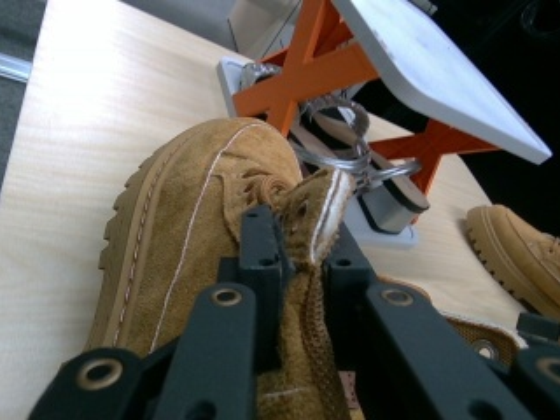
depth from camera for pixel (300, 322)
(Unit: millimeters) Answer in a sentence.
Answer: The image puts pixel (300, 322) at a depth of 84 millimetres.
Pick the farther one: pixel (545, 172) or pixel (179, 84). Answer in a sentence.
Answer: Comparing how far pixel (545, 172) and pixel (179, 84) are from the camera, the farther is pixel (545, 172).
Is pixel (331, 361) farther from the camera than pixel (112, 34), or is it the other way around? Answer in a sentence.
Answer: Given pixel (331, 361) and pixel (112, 34), the farther one from the lens is pixel (112, 34).
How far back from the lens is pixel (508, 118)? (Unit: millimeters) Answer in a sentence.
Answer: Seen from the camera, pixel (508, 118) lies at a depth of 394 millimetres.
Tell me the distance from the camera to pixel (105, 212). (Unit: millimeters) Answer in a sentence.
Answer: In camera coordinates, pixel (105, 212) has a depth of 262 millimetres.
